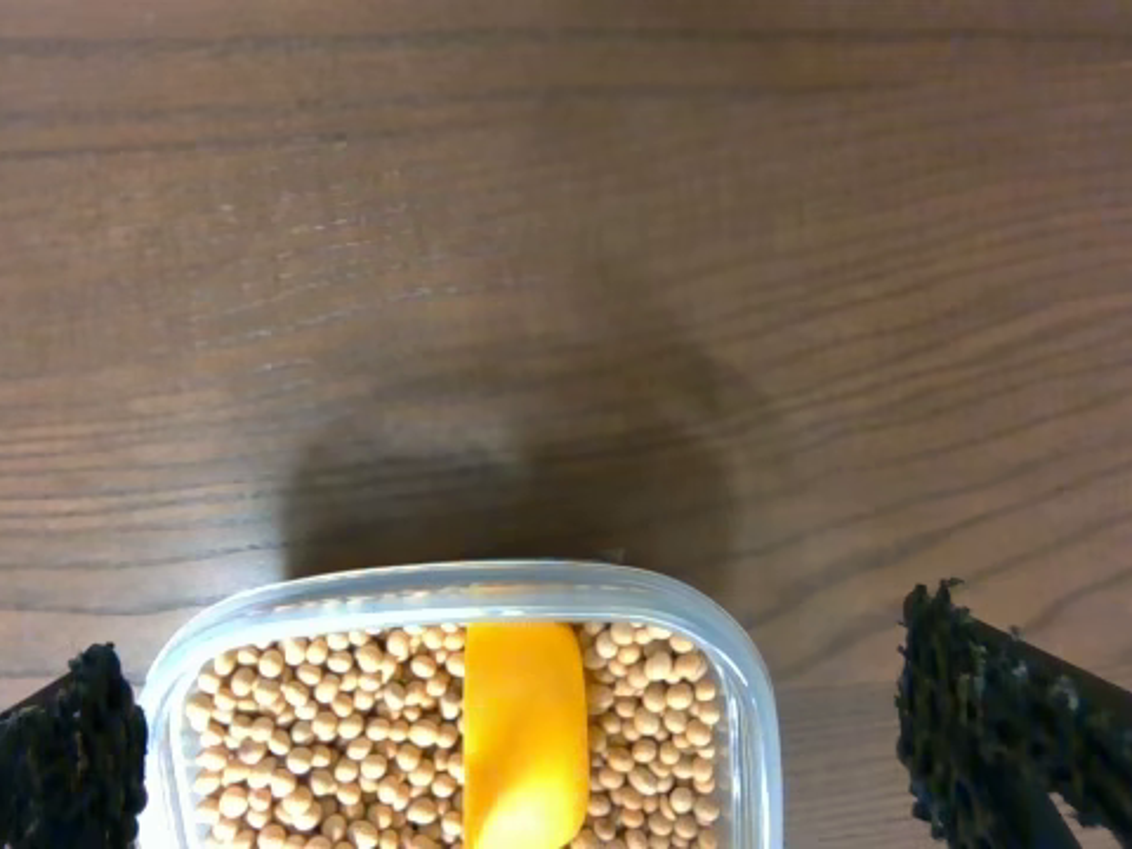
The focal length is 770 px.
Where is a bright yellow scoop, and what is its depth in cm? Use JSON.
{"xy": [527, 687], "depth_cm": 18.9}
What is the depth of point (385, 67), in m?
0.229
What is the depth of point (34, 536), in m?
0.255
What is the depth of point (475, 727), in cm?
18.7
